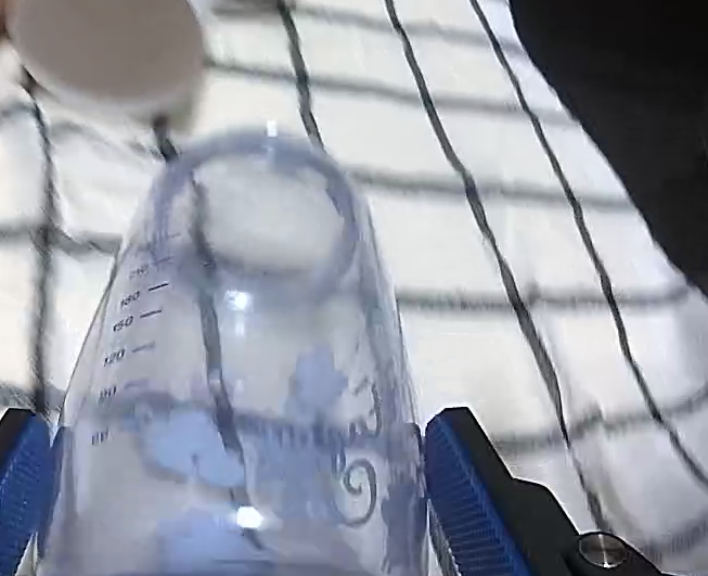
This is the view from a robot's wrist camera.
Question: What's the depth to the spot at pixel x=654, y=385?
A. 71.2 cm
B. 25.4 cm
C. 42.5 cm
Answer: B.

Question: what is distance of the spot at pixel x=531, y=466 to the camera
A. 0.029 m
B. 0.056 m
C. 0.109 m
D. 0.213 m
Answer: D.

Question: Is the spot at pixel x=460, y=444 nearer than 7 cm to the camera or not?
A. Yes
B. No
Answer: B.

